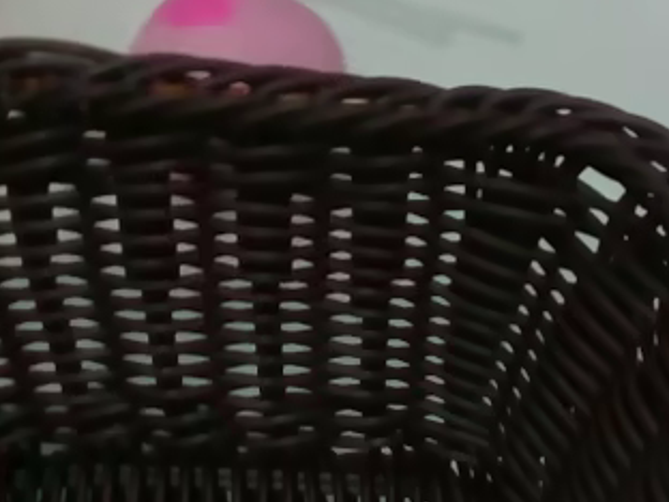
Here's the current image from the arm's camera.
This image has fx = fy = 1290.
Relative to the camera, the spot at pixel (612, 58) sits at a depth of 21.5 inches.
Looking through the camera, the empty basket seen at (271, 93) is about 11.2 inches away.
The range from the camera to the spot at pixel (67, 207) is 11.9 inches.
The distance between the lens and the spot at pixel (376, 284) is 12.8 inches.
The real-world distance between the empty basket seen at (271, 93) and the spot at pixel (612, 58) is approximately 11.7 inches.
